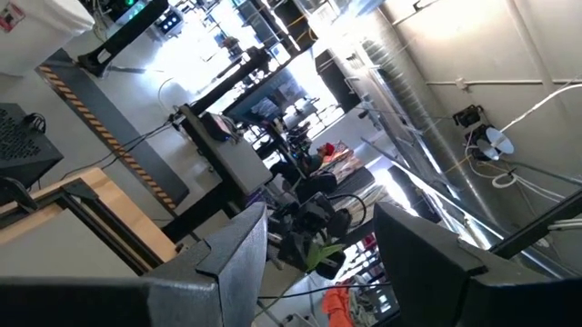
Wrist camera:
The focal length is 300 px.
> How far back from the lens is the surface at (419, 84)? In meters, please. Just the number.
4.208
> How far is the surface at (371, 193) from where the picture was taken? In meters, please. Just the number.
4.797
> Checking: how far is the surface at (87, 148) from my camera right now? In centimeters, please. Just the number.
203.9
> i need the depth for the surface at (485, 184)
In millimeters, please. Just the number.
4142
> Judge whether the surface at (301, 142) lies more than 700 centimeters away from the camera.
No.
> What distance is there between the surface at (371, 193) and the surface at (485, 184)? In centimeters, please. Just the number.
159.9
